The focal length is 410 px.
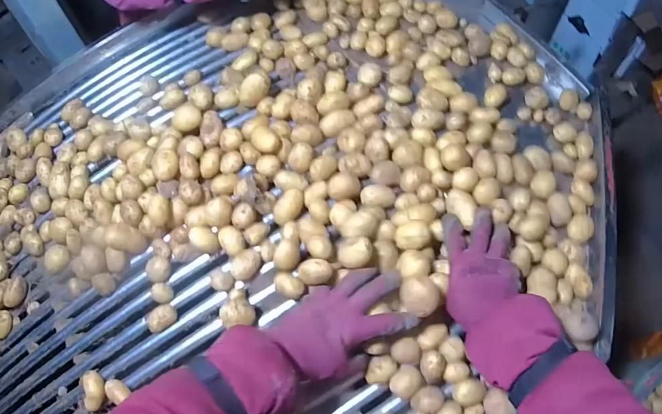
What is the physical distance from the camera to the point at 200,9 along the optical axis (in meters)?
0.757

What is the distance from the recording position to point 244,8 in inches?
28.40

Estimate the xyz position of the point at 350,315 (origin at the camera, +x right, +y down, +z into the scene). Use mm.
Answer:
(20, 119, 442)

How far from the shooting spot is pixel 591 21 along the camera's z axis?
3.937 ft

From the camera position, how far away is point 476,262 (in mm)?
469

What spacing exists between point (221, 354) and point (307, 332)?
0.099 metres

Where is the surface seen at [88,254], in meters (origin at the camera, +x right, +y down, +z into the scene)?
(-0.352, 0.060, 0.513)

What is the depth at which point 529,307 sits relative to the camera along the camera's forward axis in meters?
0.375

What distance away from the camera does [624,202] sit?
1.333m

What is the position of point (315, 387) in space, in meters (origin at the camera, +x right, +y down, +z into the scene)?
(-0.028, 0.232, 0.500)

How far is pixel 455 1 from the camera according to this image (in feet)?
2.625

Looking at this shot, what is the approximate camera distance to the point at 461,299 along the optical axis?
17.73 inches

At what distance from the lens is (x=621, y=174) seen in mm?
1396
